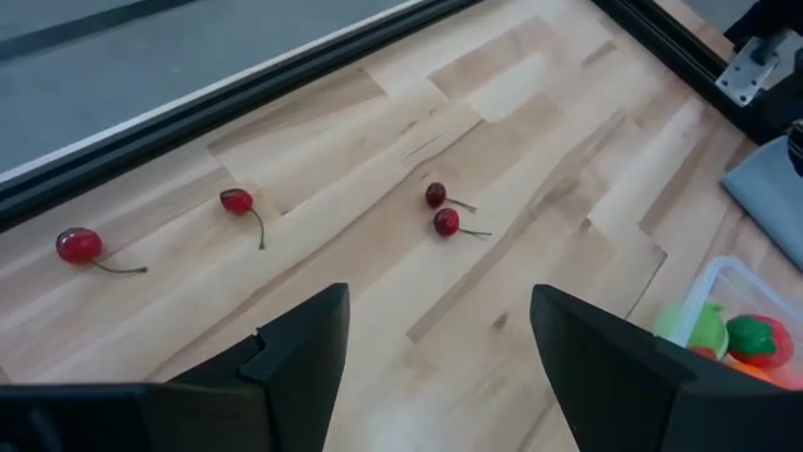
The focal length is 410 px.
[INFO] gripper lateral delta to the small red cherry at pixel 447,217 (meters): 0.025 right
[INFO] tool tip to the small red cherry at pixel 447,217 along axis (meters): 0.229
